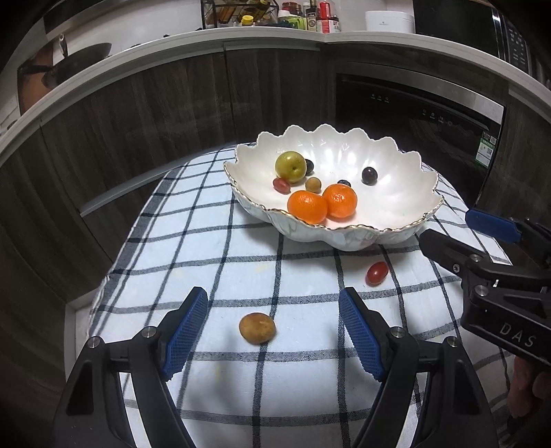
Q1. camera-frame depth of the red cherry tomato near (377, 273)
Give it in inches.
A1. Roughly 7.2 in from the viewpoint.

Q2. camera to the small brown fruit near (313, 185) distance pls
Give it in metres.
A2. Its depth is about 0.287 m.

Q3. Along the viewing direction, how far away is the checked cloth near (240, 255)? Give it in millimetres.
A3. I'd say 231 mm.

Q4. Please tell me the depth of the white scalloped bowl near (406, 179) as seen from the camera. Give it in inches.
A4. It's roughly 10.5 in from the lens.

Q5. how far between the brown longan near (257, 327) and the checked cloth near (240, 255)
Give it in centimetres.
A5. Somewhere around 9.9 cm.

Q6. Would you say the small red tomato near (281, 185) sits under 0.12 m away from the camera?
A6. no

